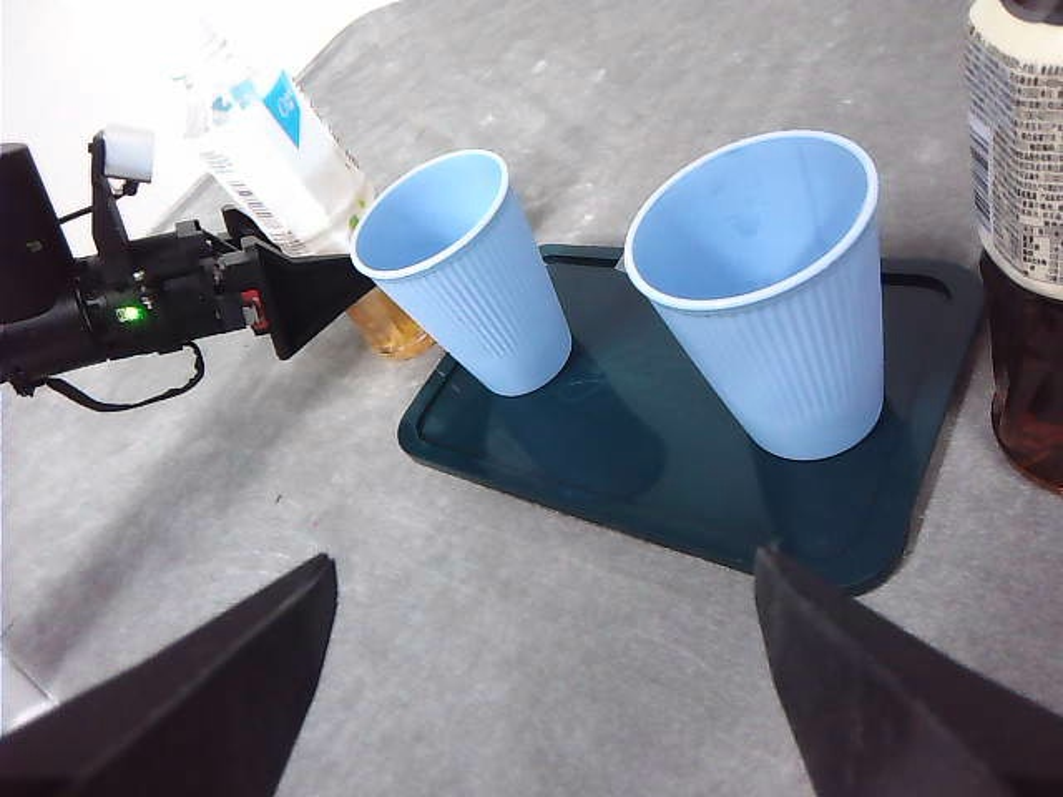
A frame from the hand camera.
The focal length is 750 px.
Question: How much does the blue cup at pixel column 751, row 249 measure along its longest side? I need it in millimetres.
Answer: About 118 mm

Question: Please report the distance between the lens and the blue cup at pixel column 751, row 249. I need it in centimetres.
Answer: About 29.2 cm

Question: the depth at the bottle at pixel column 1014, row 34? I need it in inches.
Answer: About 6.0 in

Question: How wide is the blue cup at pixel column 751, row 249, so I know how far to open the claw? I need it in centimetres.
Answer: About 7.5 cm

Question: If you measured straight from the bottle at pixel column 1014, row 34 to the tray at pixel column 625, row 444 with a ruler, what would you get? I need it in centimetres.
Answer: About 22.7 cm

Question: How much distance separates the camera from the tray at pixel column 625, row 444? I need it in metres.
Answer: About 0.349 m

